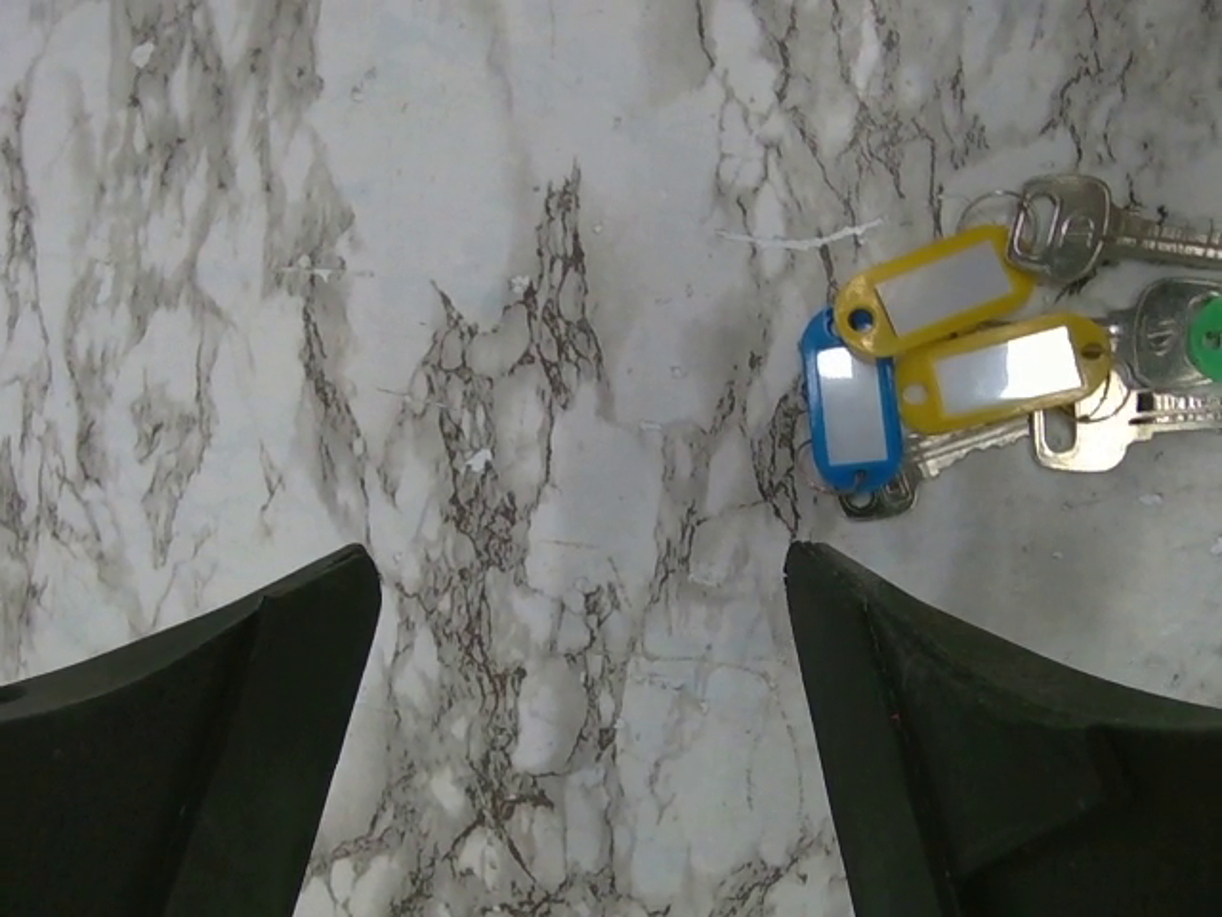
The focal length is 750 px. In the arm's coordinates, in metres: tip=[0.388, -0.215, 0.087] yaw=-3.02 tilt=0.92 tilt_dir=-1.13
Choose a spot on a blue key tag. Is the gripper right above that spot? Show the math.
Blue key tag: at (850, 390)
Spot straight below the gripper: (685, 528)
Error right in the image ~ 0.045 m
Error up in the image ~ 0.038 m
Image right, in the arm's axes = (cos(yaw), sin(yaw)) = (cos(-3.02), sin(-3.02)) = (-0.993, -0.121)
Image up, in the arm's axes = (-sin(yaw), cos(yaw)) = (0.121, -0.993)
Move = error right * image right + error up * image up = 0.045 * (-0.993, -0.121) + 0.038 * (0.121, -0.993) = (-0.040, -0.043) m
Target = tip + move = (0.388, -0.215) + (-0.040, -0.043) = (0.348, -0.258) m
Length of the move = sqrt((-0.040)**2 + (-0.043)**2) = 0.059 m
Lined up (within 0.02 m)? 0.059 >= 0.02, so no
